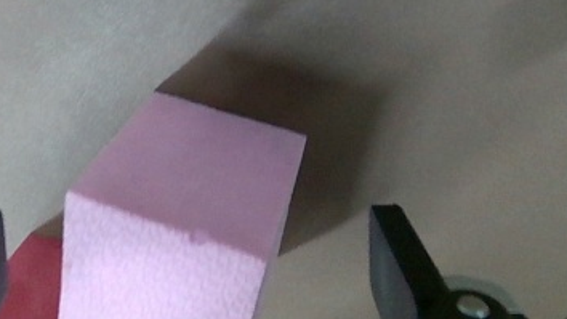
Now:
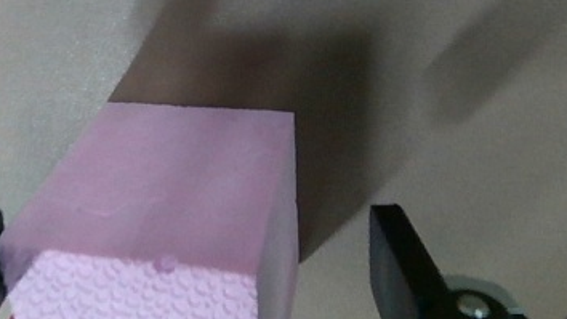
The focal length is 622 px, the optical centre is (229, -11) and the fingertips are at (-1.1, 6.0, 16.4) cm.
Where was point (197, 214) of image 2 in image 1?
[226, 201]
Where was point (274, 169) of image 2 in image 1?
[287, 179]
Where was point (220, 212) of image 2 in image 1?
[244, 203]
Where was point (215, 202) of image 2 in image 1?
[240, 195]
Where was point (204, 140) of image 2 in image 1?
[233, 142]
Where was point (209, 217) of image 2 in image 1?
[235, 206]
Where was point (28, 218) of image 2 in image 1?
[89, 178]
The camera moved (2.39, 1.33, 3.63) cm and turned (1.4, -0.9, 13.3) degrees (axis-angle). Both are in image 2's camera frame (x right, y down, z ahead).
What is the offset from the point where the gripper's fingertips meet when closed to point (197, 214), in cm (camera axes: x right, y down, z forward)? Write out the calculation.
Same point in image 1: (226, 201)
Lens distortion: small
Corrected for the turn = (226, 201) rotated by (-1.4, 0.9, -13.3) degrees = (287, 212)
Shift in x = 287 - 197 = 90 px
Pixels from centre = 287 - 229 = 58 px
Depth = (focal length * move right - pixels from centre * move ahead) / shift = (622 * 2.39 - 58 * 3.63) / 90 = (1486.58 - 210.54) / 90 = 1276.04 / 90 = 14.2 cm
Right of the camera = (x - centre x) * depth / focal length = (197 - 229) * 14.2 / 622 = -0.7 cm
Down from the camera = (y - centre y) * depth / focal length = (214 - (-11)) * 14.2 / 622 = 5.1 cm
Offset = (right, down, depth) - fingertips = (-0.7, 5.1, 14.2) - (-1.1, 6.0, 16.4) = (0.4, -0.9, -2.2) cm
Between the fingers? maybe
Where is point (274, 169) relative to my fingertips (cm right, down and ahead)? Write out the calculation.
Same point in image 1: (287, 179)
Lens distortion: small
Corrected for the turn = (287, 179) rotated by (-1.4, 0.9, -13.3) degrees = (342, 176)
Shift in x = 342 - 274 = 68 px
Pixels from centre = 342 - 229 = 113 px
Depth = (focal length * move right - pixels from centre * move ahead) / shift = (622 * 2.39 - 113 * 3.63) / 68 = (1486.58 - 410.19) / 68 = 1076.39 / 68 = 15.8 cm
Right of the camera = (x - centre x) * depth / focal length = (274 - 229) * 15.8 / 622 = 1.1 cm
Down from the camera = (y - centre y) * depth / focal length = (169 - (-11)) * 15.8 / 622 = 4.6 cm
Offset = (right, down, depth) - fingertips = (1.1, 4.6, 15.8) - (-1.1, 6.0, 16.4) = (2.2, -1.4, -0.6) cm
Between the fingers? maybe
